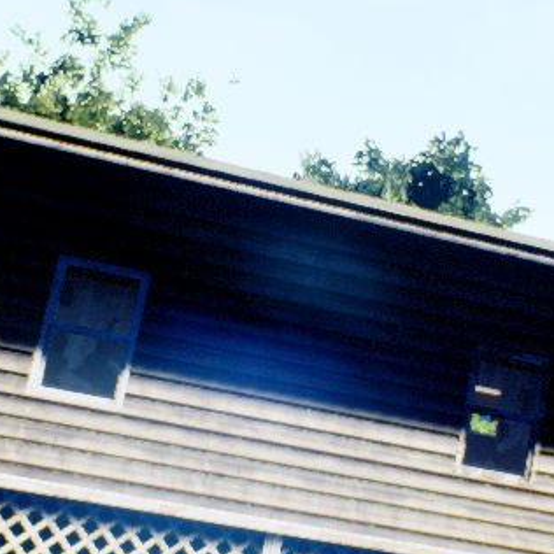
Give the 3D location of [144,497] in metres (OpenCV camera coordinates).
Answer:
(-1.48, 2.46, 6.12)

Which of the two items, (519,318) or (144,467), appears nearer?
(144,467)

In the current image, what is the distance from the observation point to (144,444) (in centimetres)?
620

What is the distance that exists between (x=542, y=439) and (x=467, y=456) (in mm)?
10871

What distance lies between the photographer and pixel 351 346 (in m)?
6.63

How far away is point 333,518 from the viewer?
6.33 meters

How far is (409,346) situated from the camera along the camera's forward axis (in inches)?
264

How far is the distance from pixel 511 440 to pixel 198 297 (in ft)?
46.2

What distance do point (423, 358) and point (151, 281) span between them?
335 centimetres

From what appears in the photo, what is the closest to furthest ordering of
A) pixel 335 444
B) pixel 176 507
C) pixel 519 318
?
pixel 176 507 → pixel 335 444 → pixel 519 318

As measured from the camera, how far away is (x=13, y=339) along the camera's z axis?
244 inches

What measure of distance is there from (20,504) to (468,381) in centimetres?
536

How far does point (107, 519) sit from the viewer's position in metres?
6.14

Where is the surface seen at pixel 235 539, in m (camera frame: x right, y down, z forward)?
(-0.47, 3.02, 6.26)

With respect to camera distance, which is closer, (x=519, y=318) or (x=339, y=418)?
(x=339, y=418)

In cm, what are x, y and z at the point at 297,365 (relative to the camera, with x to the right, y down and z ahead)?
(24, 104, 652)

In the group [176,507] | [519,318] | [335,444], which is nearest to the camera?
[176,507]

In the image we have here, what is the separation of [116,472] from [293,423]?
6.76 ft

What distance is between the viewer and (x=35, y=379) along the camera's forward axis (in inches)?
244

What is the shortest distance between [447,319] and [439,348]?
1.19 ft

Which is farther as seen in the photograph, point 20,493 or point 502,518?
point 502,518

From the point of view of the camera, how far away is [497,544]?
6497mm

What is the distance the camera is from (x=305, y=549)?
20.8ft
